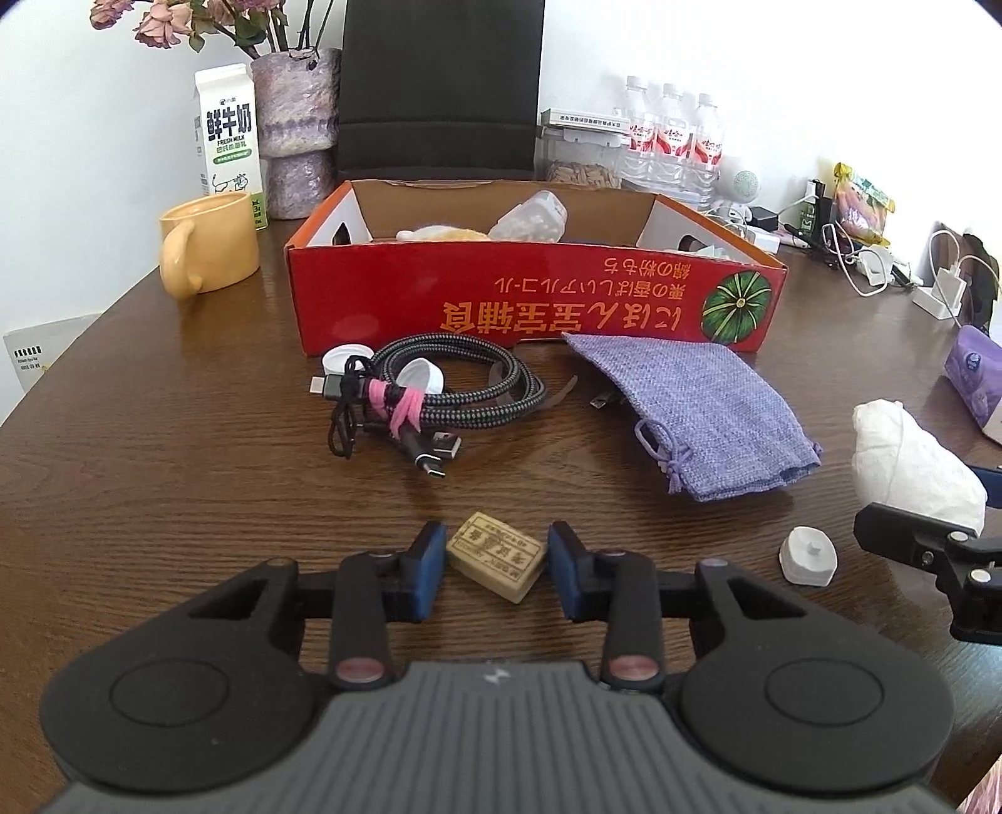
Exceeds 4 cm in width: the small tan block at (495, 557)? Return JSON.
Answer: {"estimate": false}
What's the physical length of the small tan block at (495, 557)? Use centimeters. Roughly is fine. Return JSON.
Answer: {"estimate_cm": 3}
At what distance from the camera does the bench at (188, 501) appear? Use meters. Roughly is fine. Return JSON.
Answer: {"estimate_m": 0.17}
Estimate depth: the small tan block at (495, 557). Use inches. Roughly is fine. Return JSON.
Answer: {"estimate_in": 6}
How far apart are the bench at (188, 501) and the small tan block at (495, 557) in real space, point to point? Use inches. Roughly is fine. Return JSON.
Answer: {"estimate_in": 6}
